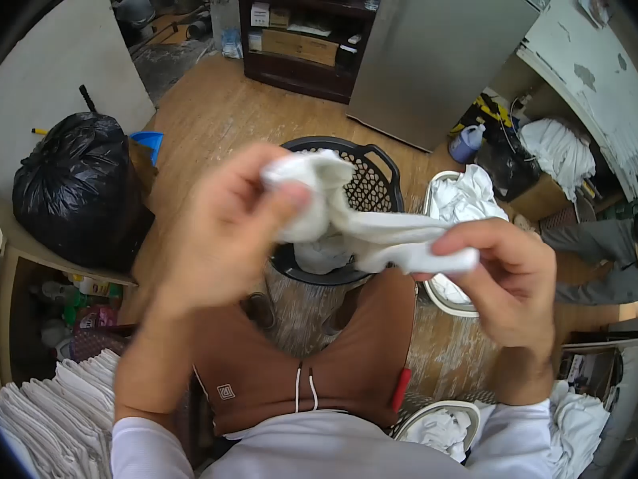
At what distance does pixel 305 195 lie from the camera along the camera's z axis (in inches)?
5.87

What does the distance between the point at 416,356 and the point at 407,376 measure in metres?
0.571

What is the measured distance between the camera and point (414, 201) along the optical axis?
44.99 inches

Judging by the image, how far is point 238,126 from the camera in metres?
1.130

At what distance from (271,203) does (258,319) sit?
71.1 cm

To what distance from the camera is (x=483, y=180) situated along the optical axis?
67.4 centimetres

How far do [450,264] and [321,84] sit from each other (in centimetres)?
135.3

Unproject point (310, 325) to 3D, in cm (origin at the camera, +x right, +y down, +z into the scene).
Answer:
(-3.5, 33.8, 91.5)

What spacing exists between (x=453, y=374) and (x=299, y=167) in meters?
1.212

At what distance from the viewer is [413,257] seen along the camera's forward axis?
15.1cm

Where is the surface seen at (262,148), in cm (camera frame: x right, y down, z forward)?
(-3.5, -5.6, 14.1)

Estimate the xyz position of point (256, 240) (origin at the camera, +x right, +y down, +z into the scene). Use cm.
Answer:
(-3.6, 0.1, 13.9)

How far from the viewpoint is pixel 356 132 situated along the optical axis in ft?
3.953

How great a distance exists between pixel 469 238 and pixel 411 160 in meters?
1.227

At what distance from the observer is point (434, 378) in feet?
2.904

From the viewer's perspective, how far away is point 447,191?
65.3 centimetres

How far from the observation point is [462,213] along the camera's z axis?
1.954 feet
